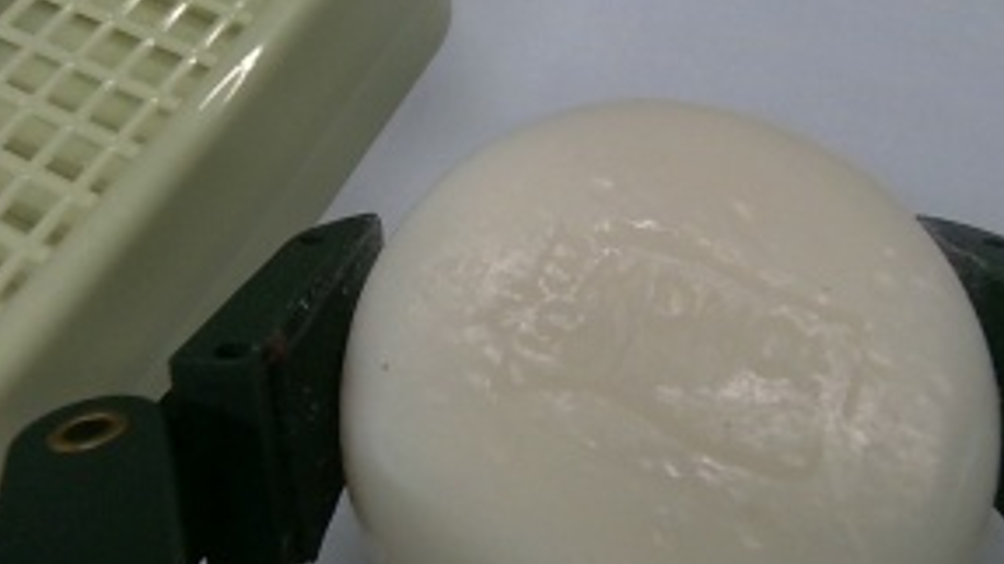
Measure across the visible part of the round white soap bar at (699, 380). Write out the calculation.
Actual size ≈ 5.9 cm
Endpoints: (344, 380), (991, 380)
Size in pixels = 991 - 344 = 647 px
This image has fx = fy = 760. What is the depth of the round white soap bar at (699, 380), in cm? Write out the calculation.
Distance from the camera = focal length * actual size / size in pixels = 760 * 5.9 / 647 = 6.9 cm
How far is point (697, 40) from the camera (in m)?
0.15
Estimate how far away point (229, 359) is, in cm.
6.8
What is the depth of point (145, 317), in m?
0.10
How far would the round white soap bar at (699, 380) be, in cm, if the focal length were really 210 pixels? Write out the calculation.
Distance from the camera = focal length * actual size / size in pixels = 210 * 5.9 / 647 = 1.9 cm
